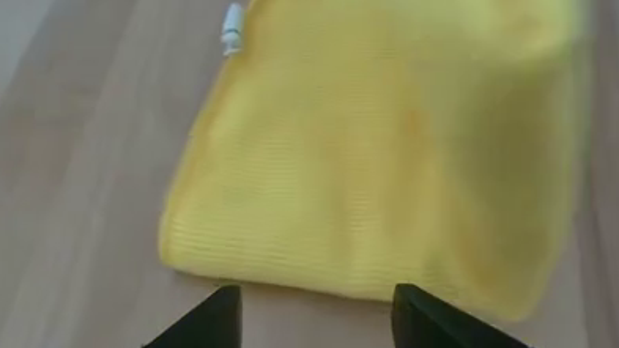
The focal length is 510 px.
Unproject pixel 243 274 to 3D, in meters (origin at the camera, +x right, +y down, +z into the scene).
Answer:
(-0.021, 0.032, 0.161)

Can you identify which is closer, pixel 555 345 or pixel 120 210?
pixel 555 345

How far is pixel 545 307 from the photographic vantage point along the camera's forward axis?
156mm

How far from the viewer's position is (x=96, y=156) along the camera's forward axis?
20.2 centimetres

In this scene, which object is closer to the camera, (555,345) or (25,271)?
(555,345)

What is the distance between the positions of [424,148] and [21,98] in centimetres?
17.8

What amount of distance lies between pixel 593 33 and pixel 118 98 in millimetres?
196

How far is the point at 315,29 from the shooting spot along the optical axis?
0.211 meters

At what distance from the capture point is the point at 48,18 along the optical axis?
0.252 meters

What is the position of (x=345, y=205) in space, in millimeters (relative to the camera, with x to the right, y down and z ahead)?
(11, 10, 163)

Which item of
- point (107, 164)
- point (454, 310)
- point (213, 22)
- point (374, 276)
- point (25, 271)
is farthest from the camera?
point (213, 22)

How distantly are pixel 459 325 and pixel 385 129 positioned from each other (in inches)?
3.90

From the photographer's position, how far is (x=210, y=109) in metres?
0.199

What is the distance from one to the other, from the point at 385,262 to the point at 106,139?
0.415 ft

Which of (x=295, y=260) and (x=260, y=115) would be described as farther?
(x=260, y=115)

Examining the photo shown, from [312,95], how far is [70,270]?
0.357ft

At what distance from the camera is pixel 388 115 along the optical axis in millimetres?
177

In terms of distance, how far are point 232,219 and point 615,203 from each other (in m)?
0.126

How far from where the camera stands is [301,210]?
0.165 metres

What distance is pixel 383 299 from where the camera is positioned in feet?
0.503

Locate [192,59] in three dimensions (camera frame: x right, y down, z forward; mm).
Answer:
(-52, -50, 228)

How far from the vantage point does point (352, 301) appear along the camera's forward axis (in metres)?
0.162

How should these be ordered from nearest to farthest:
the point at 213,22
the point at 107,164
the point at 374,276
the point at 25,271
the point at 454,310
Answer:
the point at 454,310 < the point at 374,276 < the point at 25,271 < the point at 107,164 < the point at 213,22
